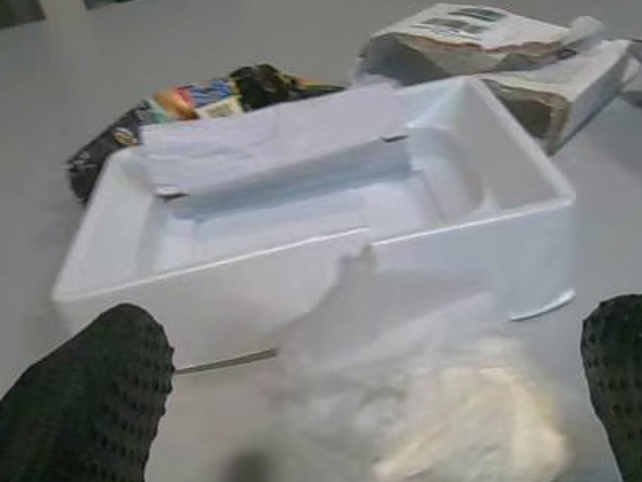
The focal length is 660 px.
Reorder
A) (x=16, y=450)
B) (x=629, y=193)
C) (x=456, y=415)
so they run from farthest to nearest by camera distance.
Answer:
(x=629, y=193) → (x=456, y=415) → (x=16, y=450)

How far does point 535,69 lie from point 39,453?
26.7 cm

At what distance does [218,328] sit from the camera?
0.603 ft

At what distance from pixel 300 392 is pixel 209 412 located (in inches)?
1.83

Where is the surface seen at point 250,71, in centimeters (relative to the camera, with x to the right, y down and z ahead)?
(-3.4, -8.1, 32.0)

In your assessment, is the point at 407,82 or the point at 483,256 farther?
the point at 407,82

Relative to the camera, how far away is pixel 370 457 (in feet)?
0.40

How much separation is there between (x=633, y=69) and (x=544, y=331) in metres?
0.19

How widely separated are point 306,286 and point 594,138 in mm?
161

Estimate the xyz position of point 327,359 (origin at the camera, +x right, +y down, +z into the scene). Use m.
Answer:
(0.001, 0.025, 0.137)

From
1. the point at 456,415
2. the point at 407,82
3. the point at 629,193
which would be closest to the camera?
the point at 456,415

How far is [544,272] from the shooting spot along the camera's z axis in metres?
0.18

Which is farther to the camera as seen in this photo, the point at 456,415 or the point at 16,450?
the point at 456,415

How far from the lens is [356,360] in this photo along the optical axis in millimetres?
134

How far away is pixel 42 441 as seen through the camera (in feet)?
0.21

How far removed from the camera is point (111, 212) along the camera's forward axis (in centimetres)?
22.6

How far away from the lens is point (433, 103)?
0.841 ft

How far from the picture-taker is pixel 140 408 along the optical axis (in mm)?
88

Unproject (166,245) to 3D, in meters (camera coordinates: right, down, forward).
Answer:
(-0.057, 0.002, 0.243)

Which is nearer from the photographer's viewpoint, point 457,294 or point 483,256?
point 457,294

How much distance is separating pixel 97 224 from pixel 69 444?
159 millimetres

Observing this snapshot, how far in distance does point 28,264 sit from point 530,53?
22.6cm

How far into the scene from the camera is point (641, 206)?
0.23 meters
